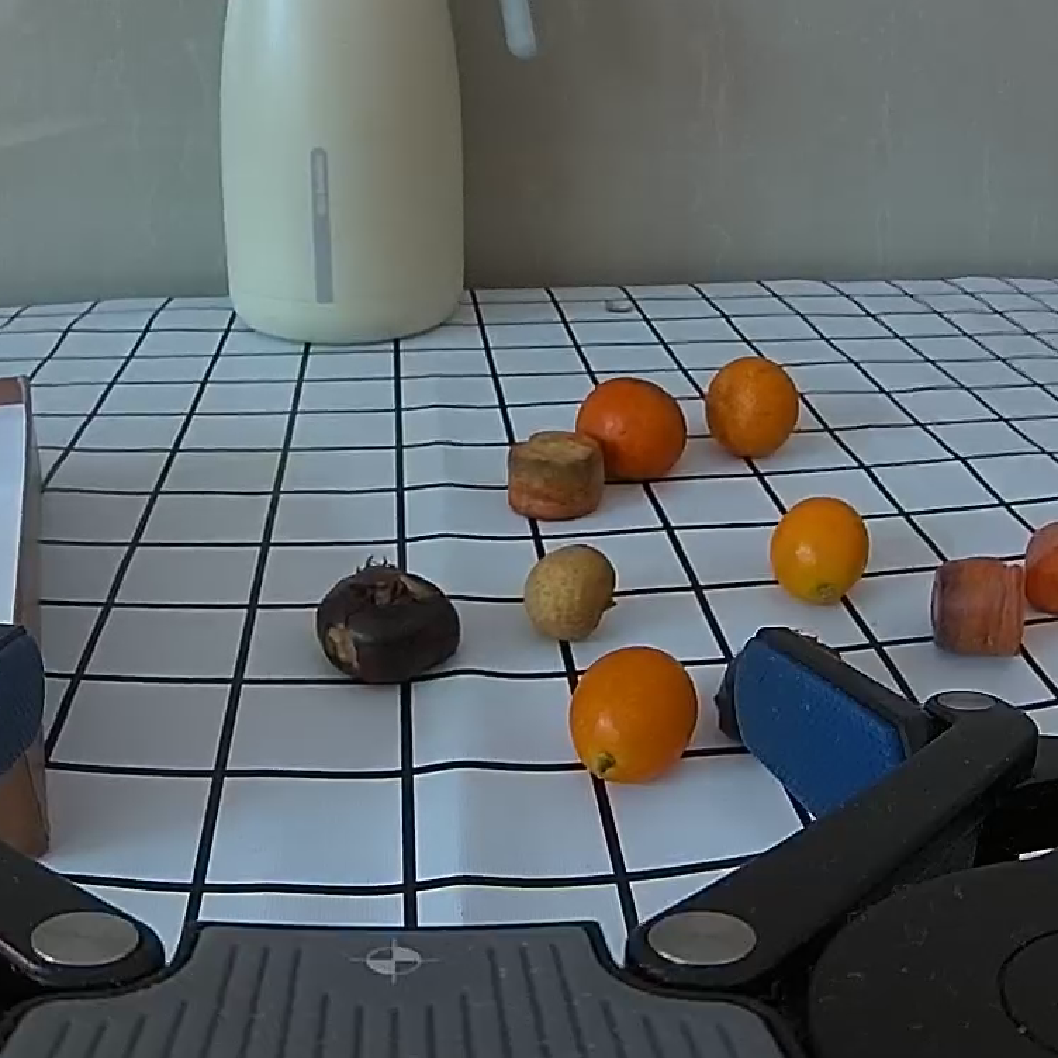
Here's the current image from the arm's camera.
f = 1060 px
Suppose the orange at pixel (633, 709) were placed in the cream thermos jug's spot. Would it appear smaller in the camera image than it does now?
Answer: yes
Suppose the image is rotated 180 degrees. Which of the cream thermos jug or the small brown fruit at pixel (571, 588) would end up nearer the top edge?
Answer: the small brown fruit
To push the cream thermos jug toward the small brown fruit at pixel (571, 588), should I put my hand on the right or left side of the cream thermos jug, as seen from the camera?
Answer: left
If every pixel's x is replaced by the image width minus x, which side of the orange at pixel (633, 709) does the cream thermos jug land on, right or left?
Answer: right
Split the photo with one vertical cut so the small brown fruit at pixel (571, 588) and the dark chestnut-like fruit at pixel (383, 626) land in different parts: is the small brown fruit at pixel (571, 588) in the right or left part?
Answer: right
